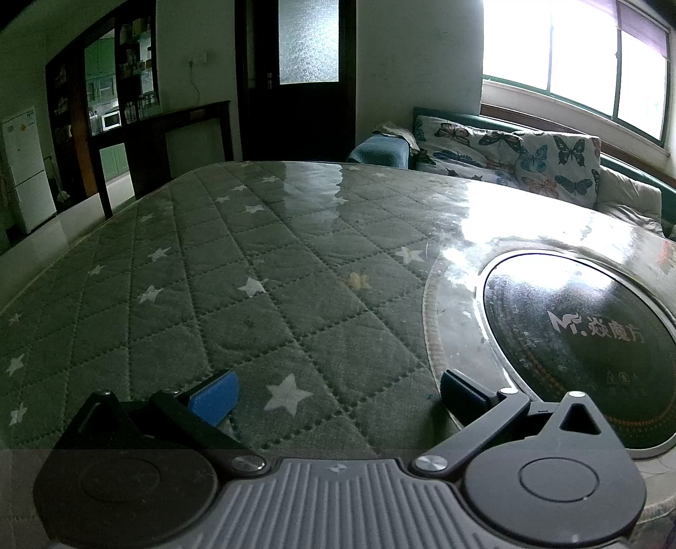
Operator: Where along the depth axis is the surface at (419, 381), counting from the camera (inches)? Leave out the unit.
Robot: 6.1
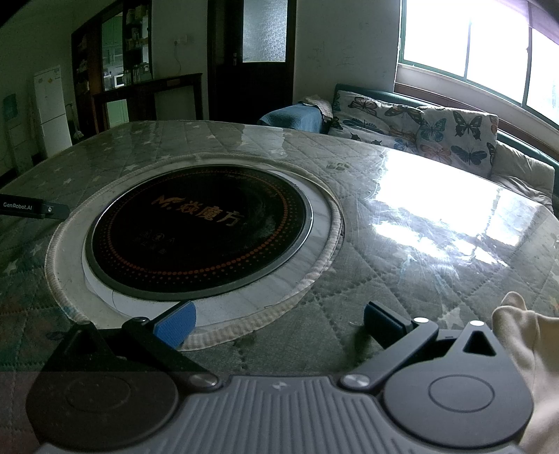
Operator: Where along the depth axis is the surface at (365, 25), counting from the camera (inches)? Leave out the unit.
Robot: 49.6
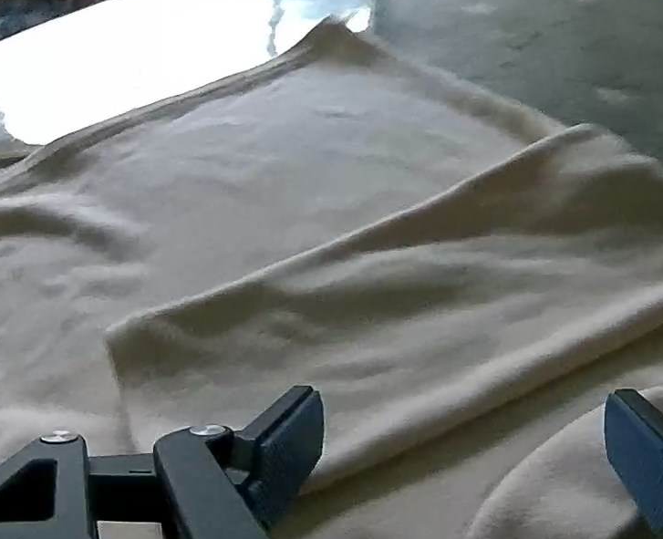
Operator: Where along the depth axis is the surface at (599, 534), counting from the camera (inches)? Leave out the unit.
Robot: 5.2
